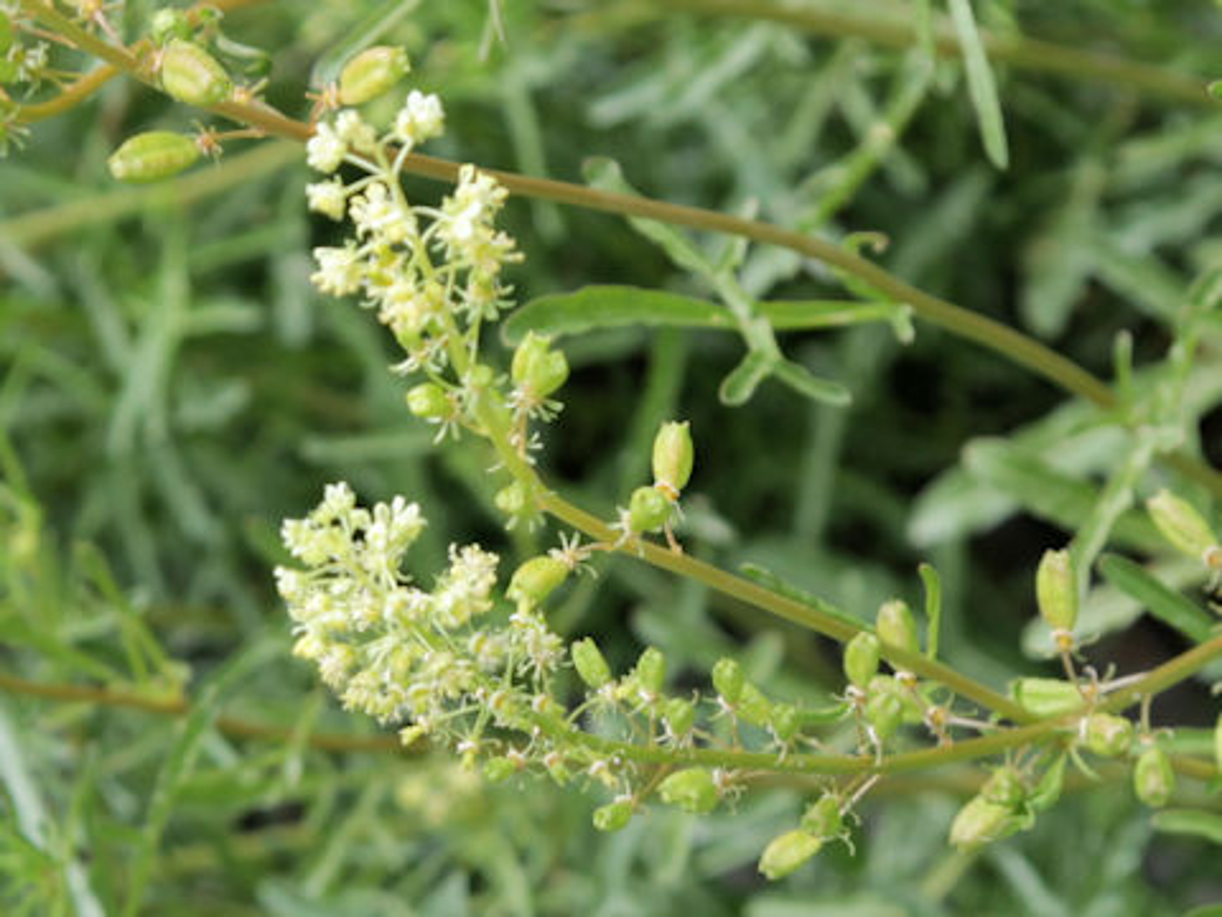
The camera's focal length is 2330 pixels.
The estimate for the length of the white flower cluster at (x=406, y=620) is 29 mm.
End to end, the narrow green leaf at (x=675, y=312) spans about 52 mm.
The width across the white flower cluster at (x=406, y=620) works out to 20 mm.
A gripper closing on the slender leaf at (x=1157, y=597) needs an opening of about 3 mm.
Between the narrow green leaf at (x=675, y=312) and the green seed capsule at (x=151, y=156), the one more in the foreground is the green seed capsule.
